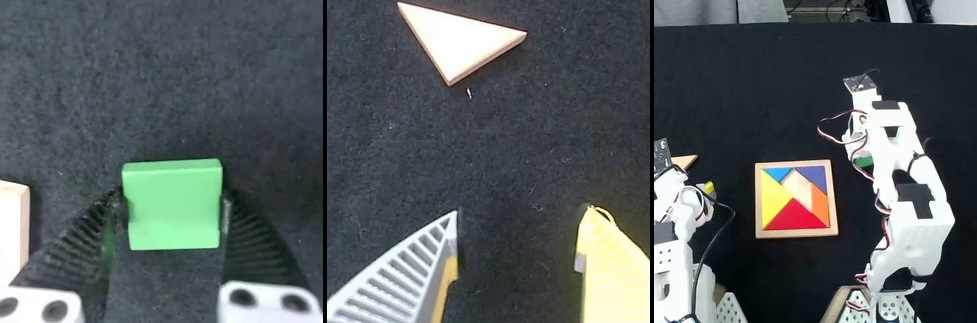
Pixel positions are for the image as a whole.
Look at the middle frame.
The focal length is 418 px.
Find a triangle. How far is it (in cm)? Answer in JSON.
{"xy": [461, 37], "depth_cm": 15.5}
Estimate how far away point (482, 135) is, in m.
0.16
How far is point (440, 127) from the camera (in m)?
0.16
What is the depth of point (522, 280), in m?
0.15
